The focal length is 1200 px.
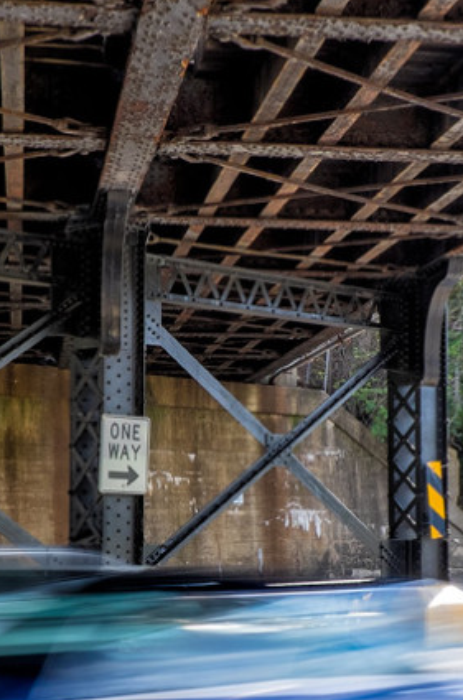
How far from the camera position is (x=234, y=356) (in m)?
26.2

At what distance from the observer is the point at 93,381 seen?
14.3m

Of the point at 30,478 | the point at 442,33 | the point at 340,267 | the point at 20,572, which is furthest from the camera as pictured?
the point at 30,478

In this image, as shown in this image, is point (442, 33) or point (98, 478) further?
point (98, 478)

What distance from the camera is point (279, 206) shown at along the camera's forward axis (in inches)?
538

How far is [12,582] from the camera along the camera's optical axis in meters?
6.06

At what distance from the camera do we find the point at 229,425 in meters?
28.0

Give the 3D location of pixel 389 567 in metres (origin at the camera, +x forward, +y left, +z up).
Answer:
(17.65, -2.30, -3.17)

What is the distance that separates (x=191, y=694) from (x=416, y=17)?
504cm

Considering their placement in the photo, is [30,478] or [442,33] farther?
[30,478]

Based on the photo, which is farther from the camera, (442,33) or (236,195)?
(236,195)

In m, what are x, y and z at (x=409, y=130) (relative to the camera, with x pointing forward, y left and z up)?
(11.64, -1.70, 2.11)

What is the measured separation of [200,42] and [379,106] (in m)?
2.53

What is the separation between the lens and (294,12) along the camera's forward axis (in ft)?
26.4

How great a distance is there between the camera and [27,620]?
17.4 feet

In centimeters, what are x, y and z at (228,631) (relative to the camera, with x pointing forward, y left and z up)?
(570, 2, -134)

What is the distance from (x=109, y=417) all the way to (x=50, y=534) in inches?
512

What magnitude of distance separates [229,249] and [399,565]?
5481mm

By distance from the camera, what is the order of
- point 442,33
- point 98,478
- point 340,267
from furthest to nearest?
point 340,267, point 98,478, point 442,33

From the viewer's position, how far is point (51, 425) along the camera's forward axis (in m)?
25.3

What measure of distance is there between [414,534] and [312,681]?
12146 millimetres

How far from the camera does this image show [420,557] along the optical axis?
56.9 ft

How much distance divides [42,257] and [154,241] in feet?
4.76
